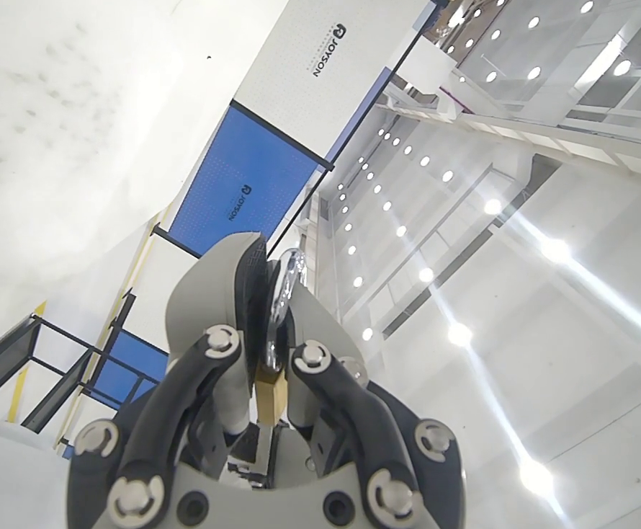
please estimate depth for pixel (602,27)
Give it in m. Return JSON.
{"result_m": 7.971}

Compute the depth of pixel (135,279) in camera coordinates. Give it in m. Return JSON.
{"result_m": 4.030}

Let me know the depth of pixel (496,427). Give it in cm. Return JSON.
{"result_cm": 758.1}

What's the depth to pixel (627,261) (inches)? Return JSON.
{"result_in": 274.4}

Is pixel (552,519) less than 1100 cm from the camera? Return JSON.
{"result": true}

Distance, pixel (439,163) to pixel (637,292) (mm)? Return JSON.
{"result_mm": 5281}

